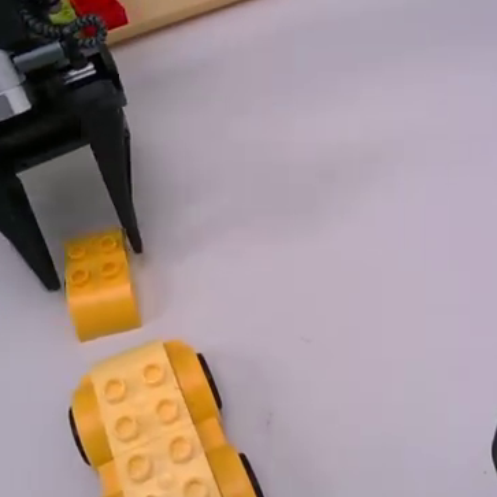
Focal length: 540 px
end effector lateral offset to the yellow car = left by 18 millimetres
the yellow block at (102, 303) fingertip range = 180 millimetres
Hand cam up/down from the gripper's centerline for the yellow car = down
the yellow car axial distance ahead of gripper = 58 millimetres
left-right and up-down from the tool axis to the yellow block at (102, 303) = left by 64 millimetres, down by 73 millimetres
